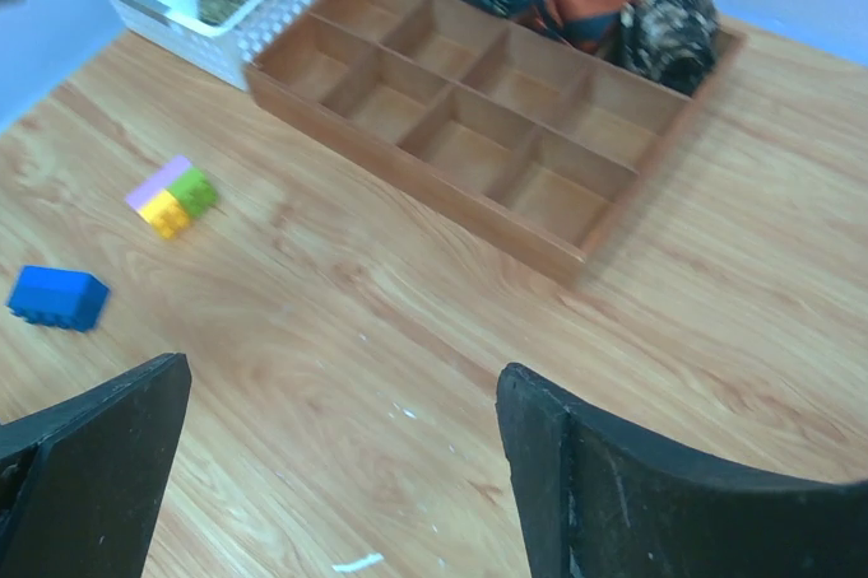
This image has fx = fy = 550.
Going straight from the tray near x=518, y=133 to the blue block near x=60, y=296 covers 40 centimeters.
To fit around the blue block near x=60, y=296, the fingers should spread 5 centimeters.
